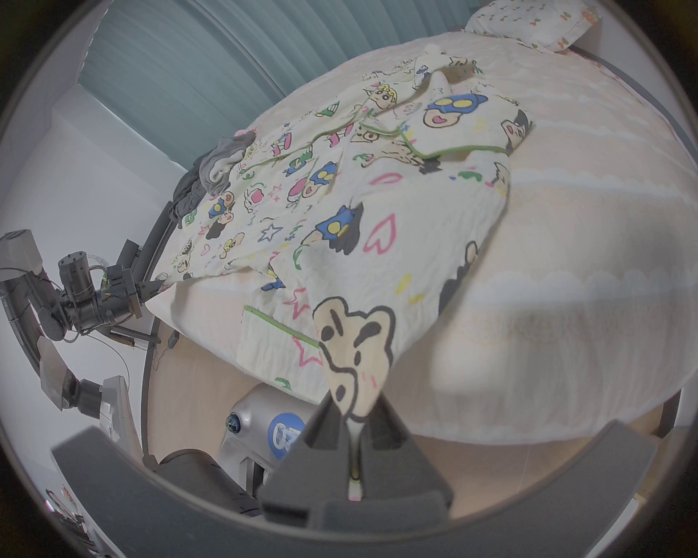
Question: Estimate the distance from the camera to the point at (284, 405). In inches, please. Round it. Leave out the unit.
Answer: 12

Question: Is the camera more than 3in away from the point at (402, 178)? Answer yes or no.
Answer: yes

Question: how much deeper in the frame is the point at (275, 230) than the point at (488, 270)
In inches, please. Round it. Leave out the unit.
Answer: 4

